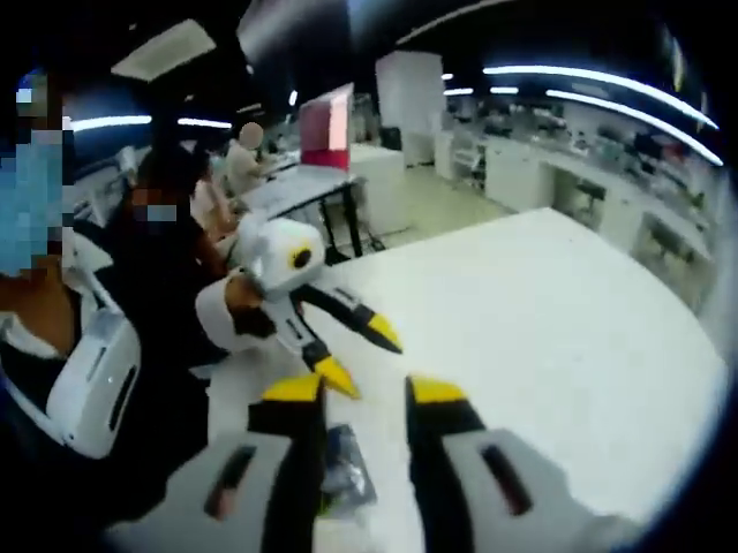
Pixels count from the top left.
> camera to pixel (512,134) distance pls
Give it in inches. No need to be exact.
131
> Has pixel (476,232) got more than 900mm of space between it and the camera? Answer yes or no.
No.
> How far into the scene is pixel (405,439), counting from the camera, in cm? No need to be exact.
26
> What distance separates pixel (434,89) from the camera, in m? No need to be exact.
3.36
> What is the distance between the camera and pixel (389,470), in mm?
222
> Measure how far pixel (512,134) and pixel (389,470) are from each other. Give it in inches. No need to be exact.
195
